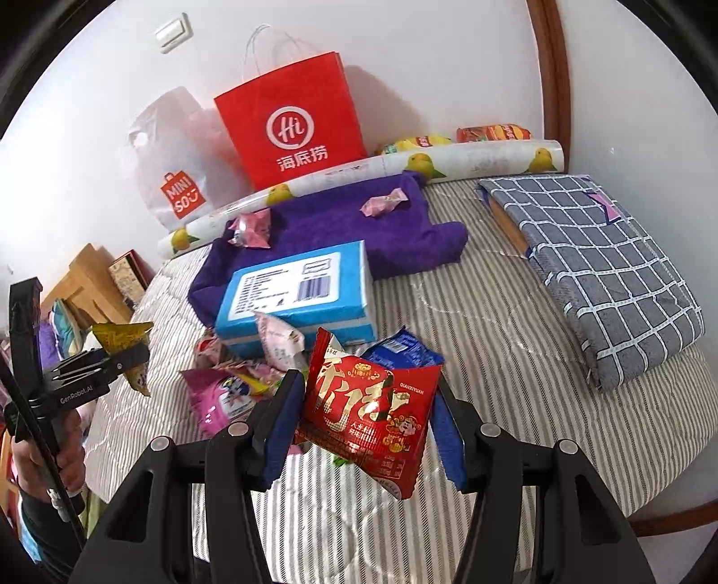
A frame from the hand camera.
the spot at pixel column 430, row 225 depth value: 12.2in.
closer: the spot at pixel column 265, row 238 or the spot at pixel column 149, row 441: The spot at pixel column 149, row 441.
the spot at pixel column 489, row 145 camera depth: 15.5in.
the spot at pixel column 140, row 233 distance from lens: 25.0in.
